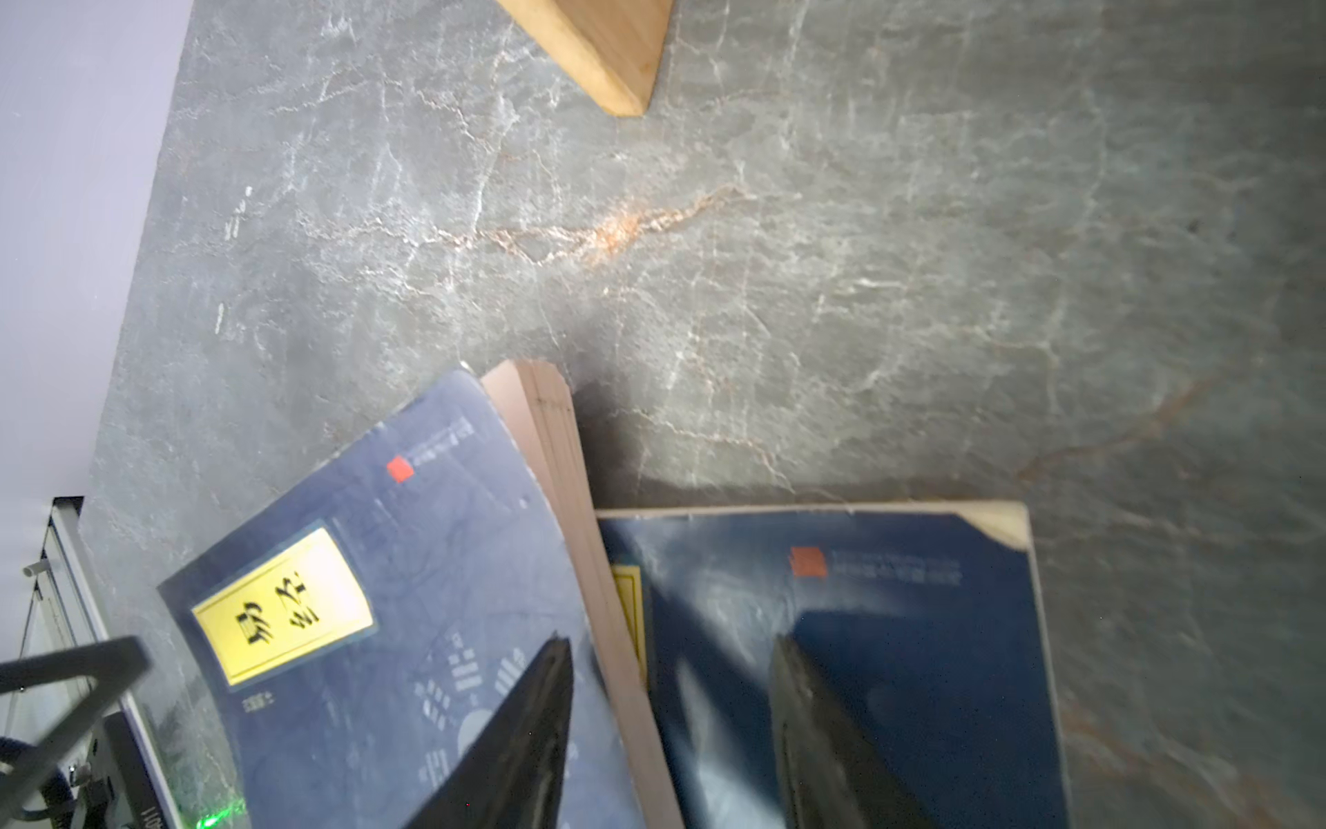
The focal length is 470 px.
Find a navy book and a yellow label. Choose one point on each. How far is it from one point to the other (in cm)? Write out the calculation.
Navy book: at (366, 614), depth ~ 13.4 cm
Yellow label: at (292, 606), depth ~ 14.9 cm
Gap in the image plane ~ 3.4 cm
Depth gap = 14.9 - 13.4 = 1.5 cm
Straight-line distance = sqrt(gap in the image plane**2 + depth gap**2) = sqrt(3.4**2 + 1.5**2) = 3.7 cm
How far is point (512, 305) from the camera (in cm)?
15.4
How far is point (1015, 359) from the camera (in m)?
0.09
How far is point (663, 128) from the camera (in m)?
0.13
